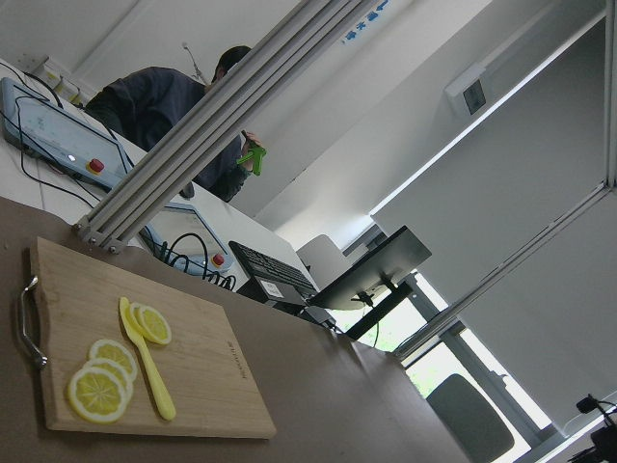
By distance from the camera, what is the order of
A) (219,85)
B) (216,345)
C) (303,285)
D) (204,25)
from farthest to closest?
(204,25)
(303,285)
(216,345)
(219,85)

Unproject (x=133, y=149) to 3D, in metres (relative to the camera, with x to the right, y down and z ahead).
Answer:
(-0.518, -0.249, 1.325)

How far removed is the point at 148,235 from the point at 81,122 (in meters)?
0.363

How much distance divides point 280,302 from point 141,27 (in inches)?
72.34

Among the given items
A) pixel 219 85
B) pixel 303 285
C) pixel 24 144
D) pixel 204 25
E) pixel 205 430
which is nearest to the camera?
pixel 205 430

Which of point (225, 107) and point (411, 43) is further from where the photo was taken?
point (411, 43)

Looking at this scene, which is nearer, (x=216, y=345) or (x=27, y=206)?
(x=27, y=206)

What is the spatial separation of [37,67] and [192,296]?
6.939ft

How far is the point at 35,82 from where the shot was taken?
43.75 inches

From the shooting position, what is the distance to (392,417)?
3.677ft

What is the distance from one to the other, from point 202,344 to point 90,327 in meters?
0.189

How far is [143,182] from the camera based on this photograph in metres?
0.601

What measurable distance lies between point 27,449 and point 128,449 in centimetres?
10.1

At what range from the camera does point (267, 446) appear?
2.072 feet

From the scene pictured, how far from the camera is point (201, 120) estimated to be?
1.888 feet

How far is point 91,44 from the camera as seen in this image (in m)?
2.265

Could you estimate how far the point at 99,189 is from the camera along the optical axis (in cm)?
98.8

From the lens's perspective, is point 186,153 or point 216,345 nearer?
point 186,153

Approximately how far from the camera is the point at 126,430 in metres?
0.448

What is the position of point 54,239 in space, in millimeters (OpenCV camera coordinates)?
(-326, 7, 574)

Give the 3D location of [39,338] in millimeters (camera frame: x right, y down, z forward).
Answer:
(-271, 104, 449)

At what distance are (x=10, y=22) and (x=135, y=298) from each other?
7.004 ft

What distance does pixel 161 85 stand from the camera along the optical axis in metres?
1.600
